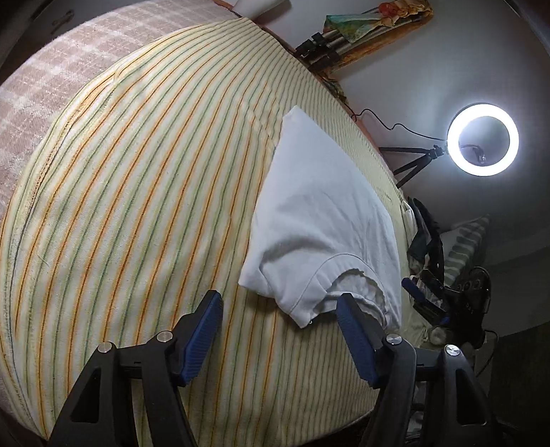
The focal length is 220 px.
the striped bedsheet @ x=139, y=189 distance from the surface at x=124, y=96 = 2.9in
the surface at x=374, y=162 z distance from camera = 17.9in
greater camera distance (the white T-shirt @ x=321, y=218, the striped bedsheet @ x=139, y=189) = the white T-shirt
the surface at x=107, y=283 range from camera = 3.1in
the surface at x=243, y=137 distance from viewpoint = 6.7in
